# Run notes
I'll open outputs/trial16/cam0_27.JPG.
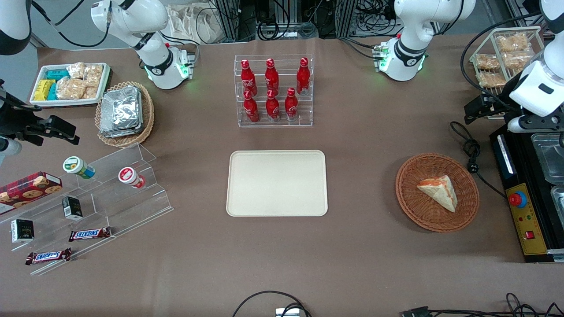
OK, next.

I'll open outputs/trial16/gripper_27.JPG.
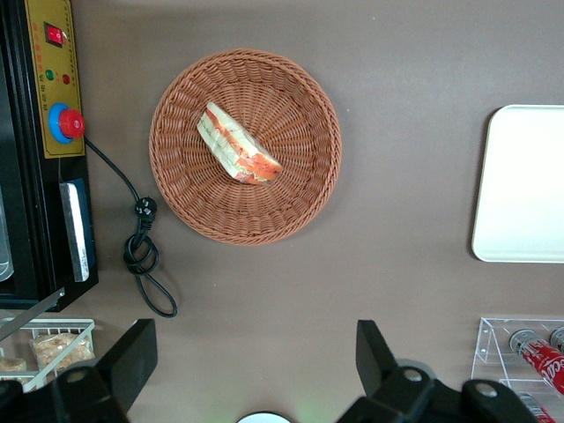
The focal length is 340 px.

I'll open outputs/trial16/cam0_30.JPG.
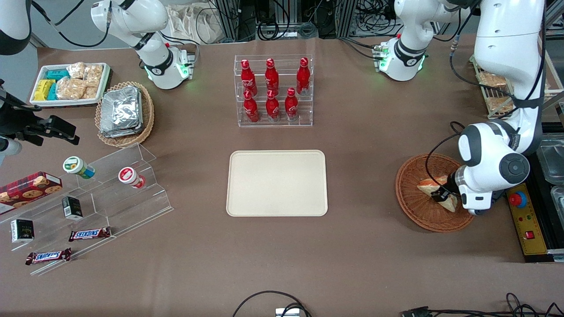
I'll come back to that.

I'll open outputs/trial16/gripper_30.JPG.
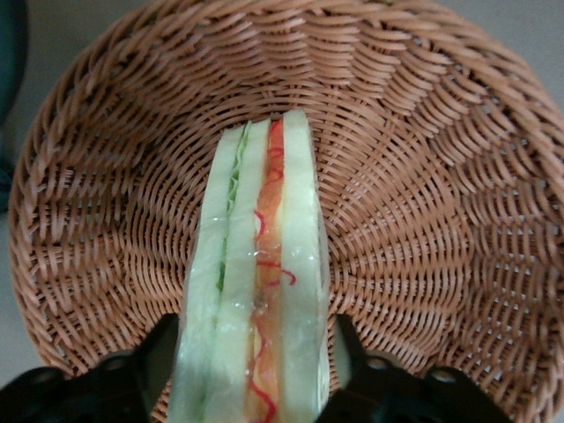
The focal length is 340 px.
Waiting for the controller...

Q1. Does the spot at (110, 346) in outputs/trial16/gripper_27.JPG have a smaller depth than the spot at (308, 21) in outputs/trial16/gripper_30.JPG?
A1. no

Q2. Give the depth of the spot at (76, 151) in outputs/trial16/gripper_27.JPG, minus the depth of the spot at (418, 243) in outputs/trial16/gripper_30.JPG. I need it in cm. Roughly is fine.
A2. 34

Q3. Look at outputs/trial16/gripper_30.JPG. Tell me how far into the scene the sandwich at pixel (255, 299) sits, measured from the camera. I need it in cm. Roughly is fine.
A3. 12

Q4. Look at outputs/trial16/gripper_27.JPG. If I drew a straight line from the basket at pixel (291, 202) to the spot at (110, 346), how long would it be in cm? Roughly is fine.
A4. 45

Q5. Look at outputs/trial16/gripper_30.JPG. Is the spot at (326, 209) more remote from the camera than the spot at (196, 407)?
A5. yes

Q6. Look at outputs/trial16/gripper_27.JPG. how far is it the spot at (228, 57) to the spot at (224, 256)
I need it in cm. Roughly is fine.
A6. 33

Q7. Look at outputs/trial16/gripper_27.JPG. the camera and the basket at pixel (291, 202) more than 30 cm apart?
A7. yes

